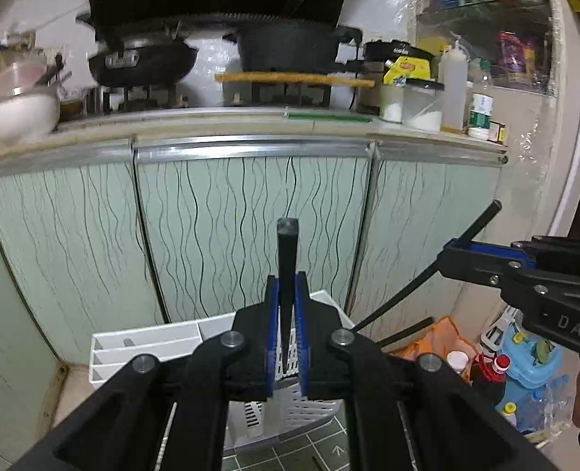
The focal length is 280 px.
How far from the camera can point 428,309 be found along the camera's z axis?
2.587ft

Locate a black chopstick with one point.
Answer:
(287, 243)

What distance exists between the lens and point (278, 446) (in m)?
0.29

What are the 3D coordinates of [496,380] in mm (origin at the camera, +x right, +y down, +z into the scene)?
(524, 381, 507)

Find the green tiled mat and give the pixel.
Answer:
[307, 459]

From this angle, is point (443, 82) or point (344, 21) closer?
point (443, 82)

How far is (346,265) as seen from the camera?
2.090 ft

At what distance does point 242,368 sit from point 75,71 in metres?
1.23

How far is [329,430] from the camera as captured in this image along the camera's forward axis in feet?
1.01

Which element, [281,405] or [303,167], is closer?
[281,405]

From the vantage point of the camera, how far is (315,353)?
7.8 centimetres

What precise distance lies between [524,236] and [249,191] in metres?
0.71

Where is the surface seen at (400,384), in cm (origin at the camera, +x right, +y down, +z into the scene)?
(3.0, 4.1, 6.6)

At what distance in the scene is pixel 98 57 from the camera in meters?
0.46

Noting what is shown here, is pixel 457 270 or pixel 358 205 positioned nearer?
pixel 457 270

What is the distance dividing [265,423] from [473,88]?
873mm

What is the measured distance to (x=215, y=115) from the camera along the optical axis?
48.7 cm

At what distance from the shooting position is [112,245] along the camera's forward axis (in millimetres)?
500

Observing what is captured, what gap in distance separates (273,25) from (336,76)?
0.698 feet
